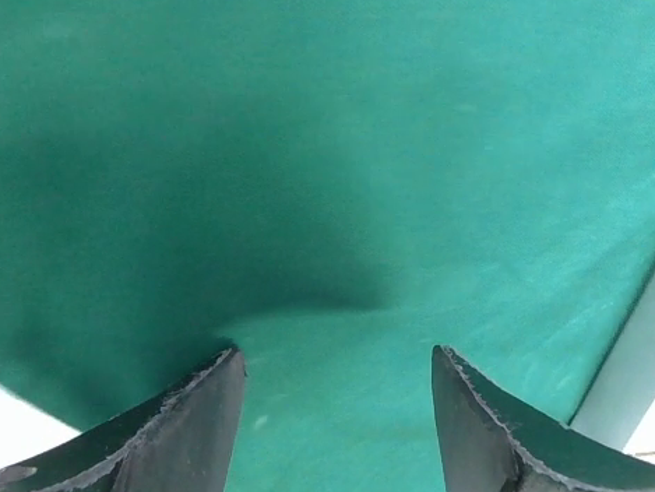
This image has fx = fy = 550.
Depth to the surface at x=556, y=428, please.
8.7 centimetres.
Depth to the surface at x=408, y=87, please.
12.3 centimetres.
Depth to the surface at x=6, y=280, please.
11.3 centimetres.
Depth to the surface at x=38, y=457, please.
8.1 centimetres.
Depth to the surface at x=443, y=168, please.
13.9 centimetres.
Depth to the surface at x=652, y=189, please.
17.7 centimetres.
